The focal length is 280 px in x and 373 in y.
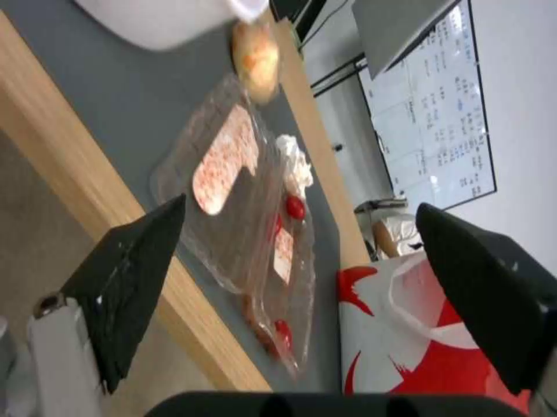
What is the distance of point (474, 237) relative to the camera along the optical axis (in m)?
0.09

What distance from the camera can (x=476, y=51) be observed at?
2.36 metres

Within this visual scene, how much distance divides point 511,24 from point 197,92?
2.97 m

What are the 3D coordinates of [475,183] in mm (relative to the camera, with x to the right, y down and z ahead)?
(2014, -200, 2846)

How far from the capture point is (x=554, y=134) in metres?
2.51

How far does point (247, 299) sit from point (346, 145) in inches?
126.70

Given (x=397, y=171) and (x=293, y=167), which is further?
(x=397, y=171)

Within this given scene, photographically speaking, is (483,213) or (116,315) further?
(483,213)

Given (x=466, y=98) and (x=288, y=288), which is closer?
(x=288, y=288)

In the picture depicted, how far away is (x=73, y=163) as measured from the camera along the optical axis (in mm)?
160

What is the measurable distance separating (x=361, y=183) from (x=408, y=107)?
36.08 inches

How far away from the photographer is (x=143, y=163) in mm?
202

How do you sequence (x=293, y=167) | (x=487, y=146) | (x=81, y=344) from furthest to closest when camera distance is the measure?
1. (x=487, y=146)
2. (x=293, y=167)
3. (x=81, y=344)

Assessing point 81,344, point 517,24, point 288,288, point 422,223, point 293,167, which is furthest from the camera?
point 517,24

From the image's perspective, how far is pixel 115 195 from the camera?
0.18m

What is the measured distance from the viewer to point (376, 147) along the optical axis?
3.23 metres

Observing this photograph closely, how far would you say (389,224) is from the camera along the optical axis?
2139 millimetres

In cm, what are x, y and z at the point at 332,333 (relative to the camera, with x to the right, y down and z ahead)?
(9.0, 15.3, 46.3)

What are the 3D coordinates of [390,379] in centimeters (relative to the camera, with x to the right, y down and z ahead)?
(15.2, 17.2, 37.7)

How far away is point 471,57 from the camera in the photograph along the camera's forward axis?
93.95 inches

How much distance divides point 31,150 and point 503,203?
12.052ft

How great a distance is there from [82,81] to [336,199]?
62.3 cm

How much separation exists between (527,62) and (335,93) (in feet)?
5.33
